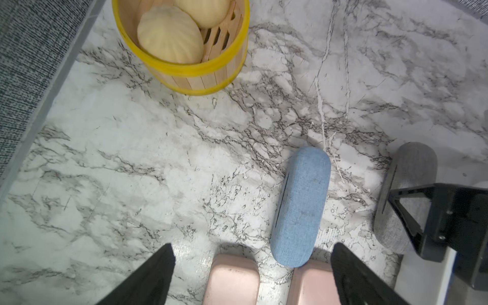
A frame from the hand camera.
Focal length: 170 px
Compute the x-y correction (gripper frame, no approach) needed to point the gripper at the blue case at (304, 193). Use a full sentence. The alignment correction needed for the blue case at (304, 193) in the tool frame is 0.074 m right and 0.057 m down.
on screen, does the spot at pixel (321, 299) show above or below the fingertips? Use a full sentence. In the image, the spot at pixel (321, 299) is below the fingertips.
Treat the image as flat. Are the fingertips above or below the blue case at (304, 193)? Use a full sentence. The fingertips appear below the blue case at (304, 193) in the image.
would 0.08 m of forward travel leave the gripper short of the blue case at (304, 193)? Yes
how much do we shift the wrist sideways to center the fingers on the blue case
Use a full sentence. Centering the tool tip on the blue case calls for a sideways translation of 0.074 m right.
